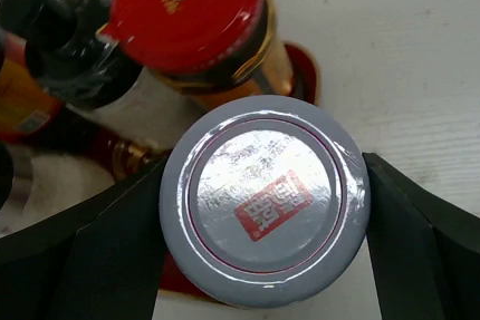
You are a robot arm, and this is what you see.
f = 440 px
Question: Would a 80mm slot accommodate the grey-lidded jar @ (264, 204) widthwise?
Answer: yes

Question: Could you estimate how far the red-capped jar @ (192, 5) is from the camera? [mm]
Answer: 175

